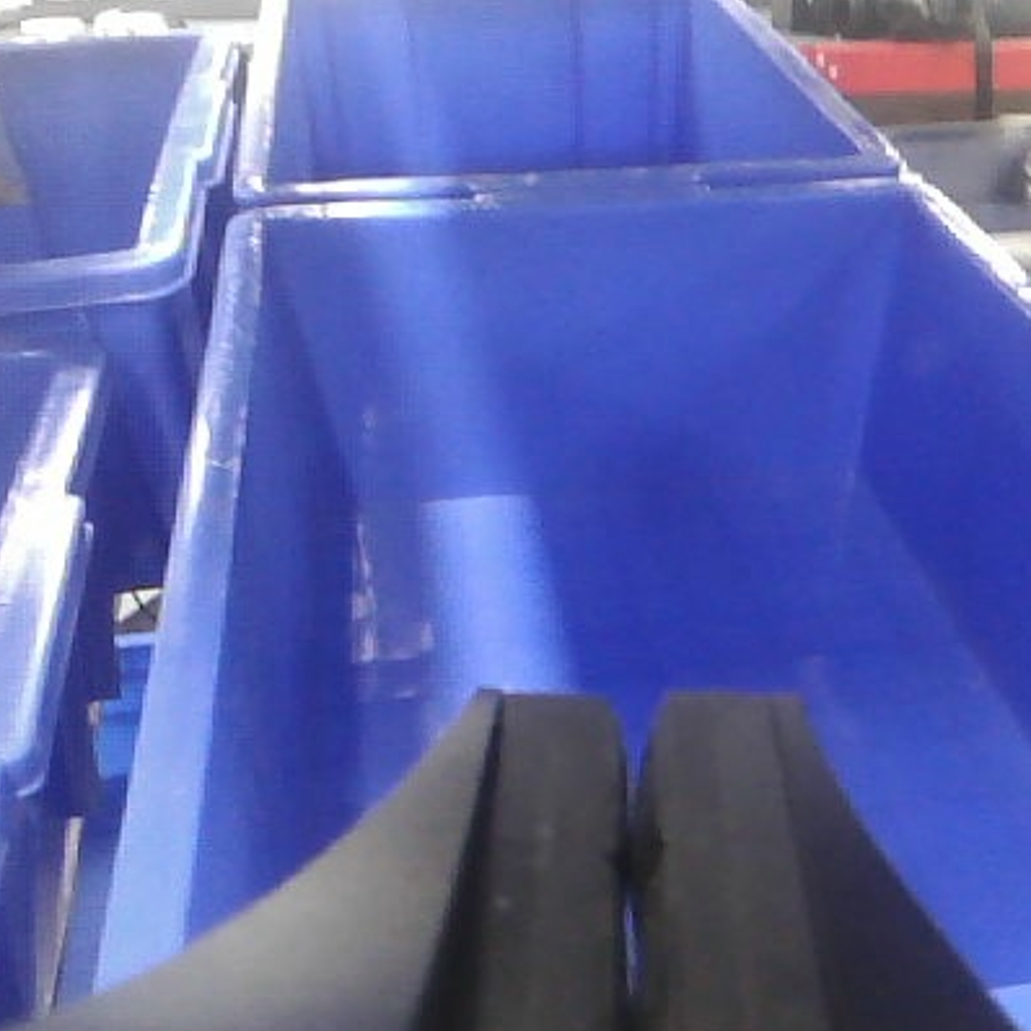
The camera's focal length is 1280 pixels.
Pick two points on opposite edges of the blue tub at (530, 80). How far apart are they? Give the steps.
True span ~ 35.0 cm
Opposite edges: (248, 92), (810, 69)
Apparent span = sqrt((810 - 248)**2 + (92 - 69)**2) = 562 px
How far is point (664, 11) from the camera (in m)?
1.08
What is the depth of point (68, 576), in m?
0.39
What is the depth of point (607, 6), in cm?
107.1
